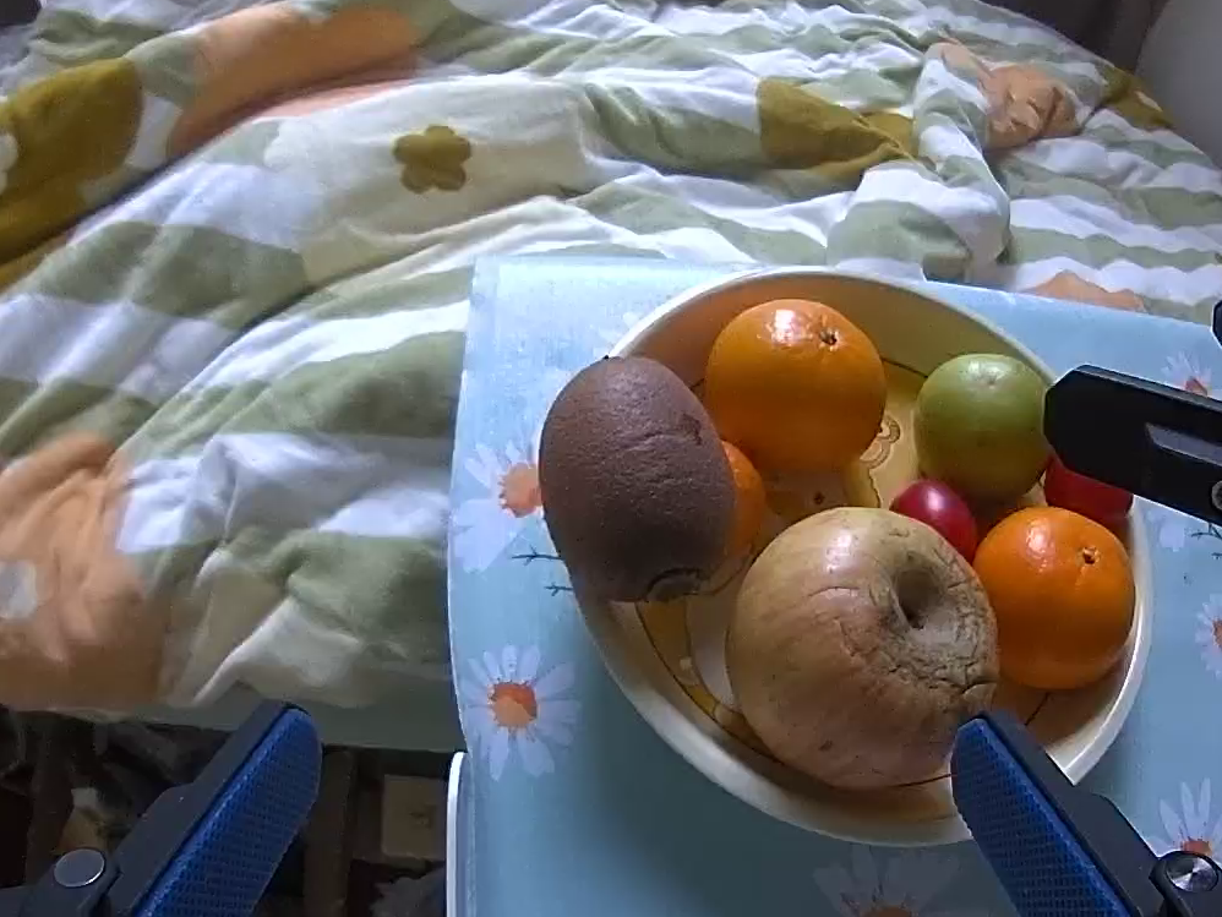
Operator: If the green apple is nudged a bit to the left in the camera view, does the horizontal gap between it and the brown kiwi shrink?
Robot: yes
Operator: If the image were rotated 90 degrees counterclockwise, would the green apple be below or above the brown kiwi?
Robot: above
